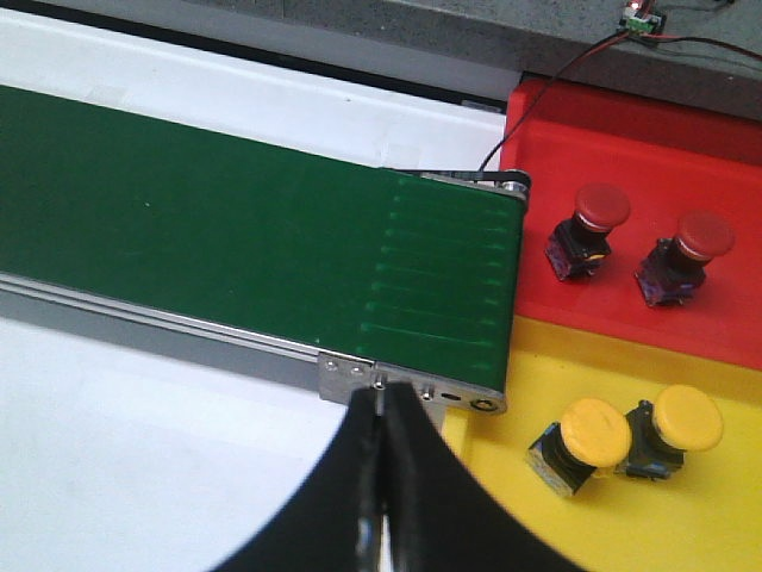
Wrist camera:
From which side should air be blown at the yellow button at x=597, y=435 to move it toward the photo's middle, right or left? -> right
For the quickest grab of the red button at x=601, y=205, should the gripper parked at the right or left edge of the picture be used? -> right
